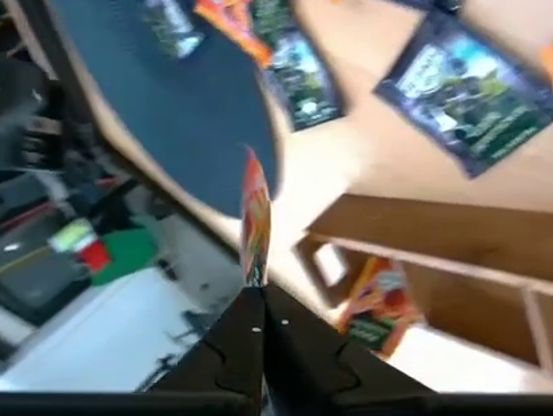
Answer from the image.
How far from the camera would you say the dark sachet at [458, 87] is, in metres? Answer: I'd say 0.209 m.
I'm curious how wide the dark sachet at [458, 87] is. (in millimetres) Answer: roughly 73 mm
